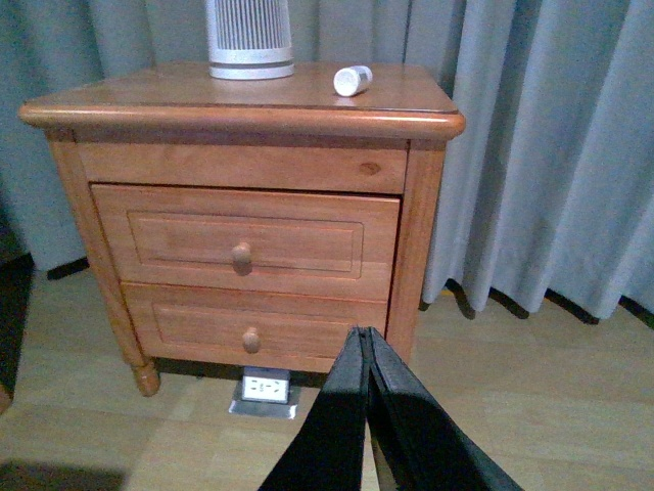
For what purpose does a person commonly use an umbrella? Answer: A person commonly uses an umbrella to stay dry in the rain.
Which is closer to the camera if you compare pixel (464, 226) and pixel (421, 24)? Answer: pixel (421, 24)
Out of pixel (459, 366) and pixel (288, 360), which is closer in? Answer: pixel (288, 360)
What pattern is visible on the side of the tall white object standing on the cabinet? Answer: It has a pattern of narrow vertical lines.
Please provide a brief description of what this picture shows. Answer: The picture shows a wooden cabinet with drawers standing in front of grey-blue curtains, with a white cylindrical object and a small white item on top and a dark pointed gripper in the foreground.
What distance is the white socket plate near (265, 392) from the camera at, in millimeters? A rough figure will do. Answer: 705
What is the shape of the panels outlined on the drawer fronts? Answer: The panels are rectangular.
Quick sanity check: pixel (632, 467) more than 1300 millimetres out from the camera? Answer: No.
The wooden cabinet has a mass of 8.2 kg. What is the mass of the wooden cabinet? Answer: The wooden cabinet has a mass of 8.2 kg.
